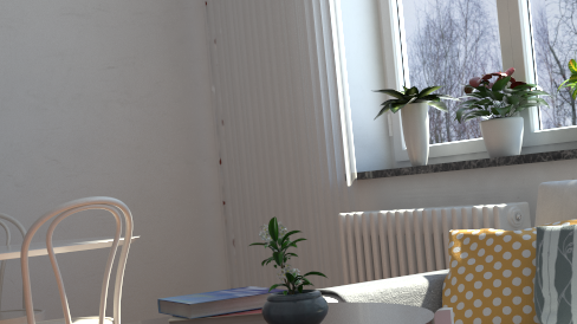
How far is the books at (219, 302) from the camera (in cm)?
172.0
